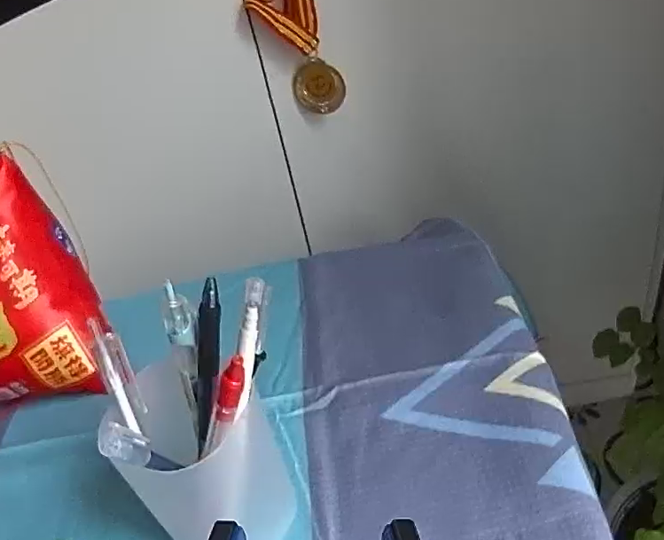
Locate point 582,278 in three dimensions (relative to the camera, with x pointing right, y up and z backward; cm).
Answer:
(37.9, 0.1, -77.2)

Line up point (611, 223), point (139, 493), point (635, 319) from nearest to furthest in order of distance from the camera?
point (139, 493) < point (635, 319) < point (611, 223)

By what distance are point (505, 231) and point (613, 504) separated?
0.383 metres

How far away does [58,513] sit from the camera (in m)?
0.299

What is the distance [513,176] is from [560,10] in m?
0.230

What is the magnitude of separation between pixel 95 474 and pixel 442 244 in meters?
0.339

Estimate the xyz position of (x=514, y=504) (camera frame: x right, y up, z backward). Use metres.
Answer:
(0.098, -0.119, -0.256)

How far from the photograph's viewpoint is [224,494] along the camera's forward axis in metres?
0.218

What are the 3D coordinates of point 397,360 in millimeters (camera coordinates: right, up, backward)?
(44, -60, -361)

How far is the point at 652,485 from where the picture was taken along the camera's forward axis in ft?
1.761

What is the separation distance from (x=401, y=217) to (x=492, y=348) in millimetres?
374

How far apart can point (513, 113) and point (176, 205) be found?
0.434 meters

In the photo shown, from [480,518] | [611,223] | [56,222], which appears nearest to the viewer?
[480,518]

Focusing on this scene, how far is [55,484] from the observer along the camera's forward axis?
1.052 feet

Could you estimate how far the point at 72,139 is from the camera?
614 mm

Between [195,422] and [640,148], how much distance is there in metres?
0.681

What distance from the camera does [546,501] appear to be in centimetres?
25.2

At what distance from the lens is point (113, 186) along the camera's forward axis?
0.656m

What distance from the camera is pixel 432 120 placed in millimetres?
639

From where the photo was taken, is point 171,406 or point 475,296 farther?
point 475,296

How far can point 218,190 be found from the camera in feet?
2.202

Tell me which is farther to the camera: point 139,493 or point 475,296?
point 475,296

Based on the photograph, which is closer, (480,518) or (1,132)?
(480,518)
